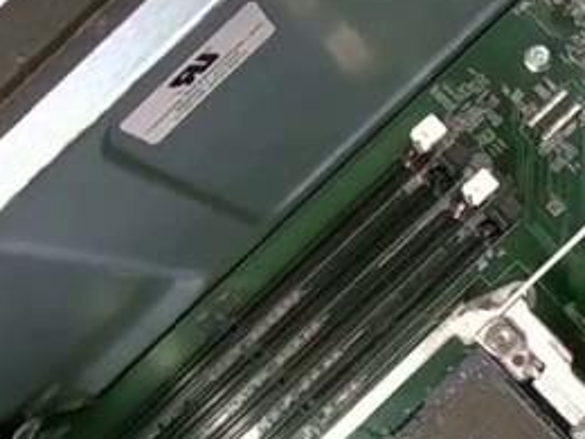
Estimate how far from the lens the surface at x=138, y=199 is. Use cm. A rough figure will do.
The range from the camera to the surface at x=138, y=199 is 18 centimetres.

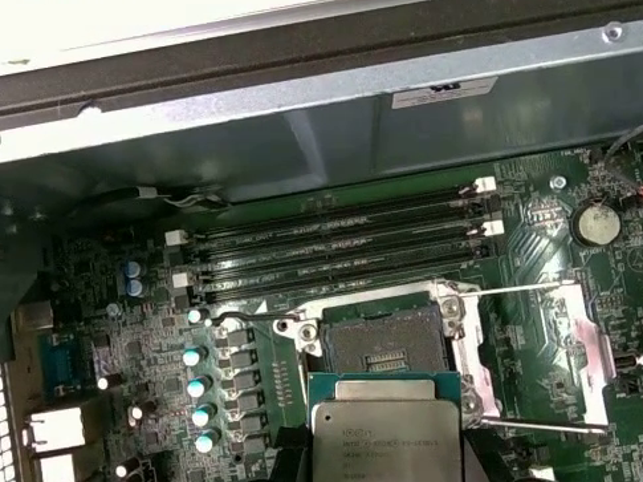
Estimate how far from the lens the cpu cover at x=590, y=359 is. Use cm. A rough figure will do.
The range from the camera to the cpu cover at x=590, y=359 is 20 centimetres.

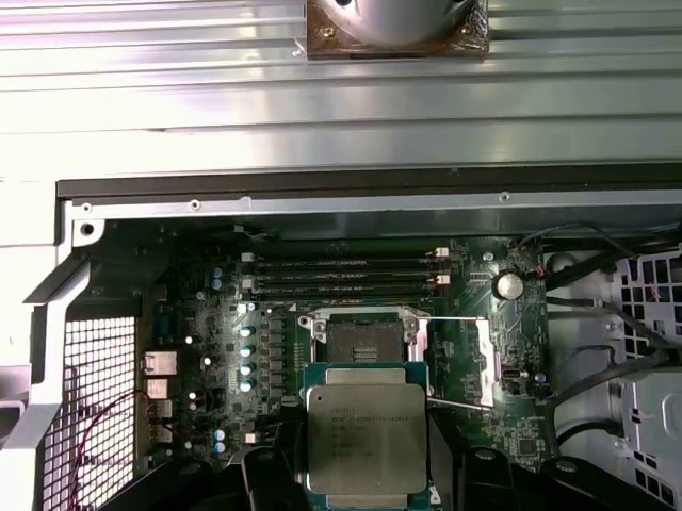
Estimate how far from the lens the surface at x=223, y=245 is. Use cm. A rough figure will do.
The range from the camera to the surface at x=223, y=245 is 34 centimetres.

